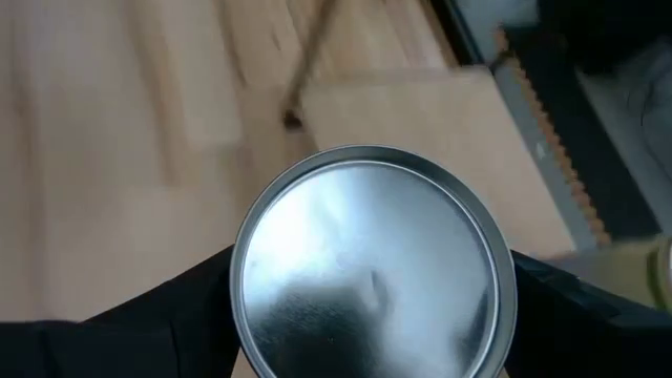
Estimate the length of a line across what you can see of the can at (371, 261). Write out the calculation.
Actual size ≈ 6.5 cm
Edge pixels: (231, 261), (512, 261)
Size in the image = 512 - 231 = 281 px
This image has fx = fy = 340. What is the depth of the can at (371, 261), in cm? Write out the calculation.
Depth = focal length × actual size / size in the image = 340 × 6.5 / 281 = 7.9 cm
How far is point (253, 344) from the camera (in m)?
0.07
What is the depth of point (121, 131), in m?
0.24
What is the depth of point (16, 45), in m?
0.24
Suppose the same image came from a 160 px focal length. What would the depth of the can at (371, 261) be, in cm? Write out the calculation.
Depth = focal length × actual size / size in the image = 160 × 6.5 / 281 = 3.7 cm
